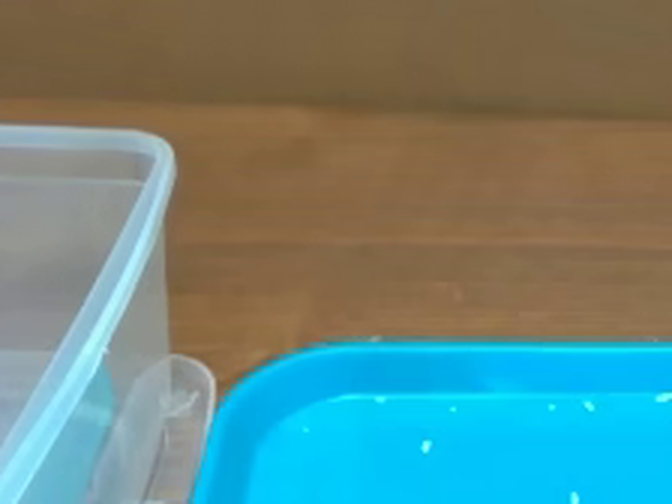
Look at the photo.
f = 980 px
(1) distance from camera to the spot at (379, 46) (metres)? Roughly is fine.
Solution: ~0.60 metres
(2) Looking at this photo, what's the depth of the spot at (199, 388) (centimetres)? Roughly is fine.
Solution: ~38 centimetres
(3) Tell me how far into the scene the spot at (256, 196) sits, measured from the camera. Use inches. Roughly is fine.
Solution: ~21 inches
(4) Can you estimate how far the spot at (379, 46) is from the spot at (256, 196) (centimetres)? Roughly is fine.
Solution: ~14 centimetres
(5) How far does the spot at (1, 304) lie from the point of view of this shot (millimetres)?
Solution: ~386 millimetres
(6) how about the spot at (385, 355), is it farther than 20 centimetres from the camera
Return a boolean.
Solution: true
